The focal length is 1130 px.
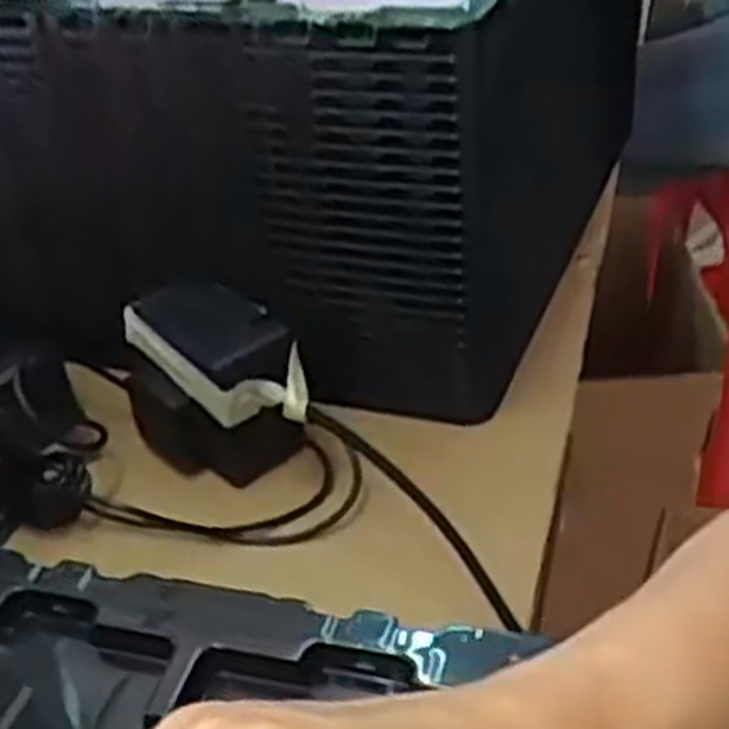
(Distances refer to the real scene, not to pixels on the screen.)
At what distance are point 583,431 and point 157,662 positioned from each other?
0.750 metres

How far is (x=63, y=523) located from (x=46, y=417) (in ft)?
0.394

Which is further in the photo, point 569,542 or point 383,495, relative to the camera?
point 569,542

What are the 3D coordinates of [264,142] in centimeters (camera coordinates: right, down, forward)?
(-4.5, -9.8, 51.3)

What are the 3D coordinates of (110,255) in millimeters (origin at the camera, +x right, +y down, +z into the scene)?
(-130, -55, 577)

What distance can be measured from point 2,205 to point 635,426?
0.652 metres

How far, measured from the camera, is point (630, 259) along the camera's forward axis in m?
1.174

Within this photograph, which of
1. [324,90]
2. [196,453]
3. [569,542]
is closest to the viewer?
[324,90]

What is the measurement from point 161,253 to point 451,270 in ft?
0.475

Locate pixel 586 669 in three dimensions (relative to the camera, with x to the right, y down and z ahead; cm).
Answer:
(4.2, 5.7, 21.1)

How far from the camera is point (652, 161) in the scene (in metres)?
1.376

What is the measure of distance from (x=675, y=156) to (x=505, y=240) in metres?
0.817

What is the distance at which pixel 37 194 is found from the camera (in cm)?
57.2

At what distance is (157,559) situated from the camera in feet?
1.645

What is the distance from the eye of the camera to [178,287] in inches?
22.28

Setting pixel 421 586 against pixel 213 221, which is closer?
pixel 421 586

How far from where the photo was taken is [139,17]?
506 mm

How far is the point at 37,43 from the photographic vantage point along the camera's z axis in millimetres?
531

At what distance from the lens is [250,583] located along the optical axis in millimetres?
501

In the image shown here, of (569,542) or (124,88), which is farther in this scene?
(569,542)

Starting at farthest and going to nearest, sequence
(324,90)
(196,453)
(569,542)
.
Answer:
(569,542) → (196,453) → (324,90)

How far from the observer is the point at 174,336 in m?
0.518

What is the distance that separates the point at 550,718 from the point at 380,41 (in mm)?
334
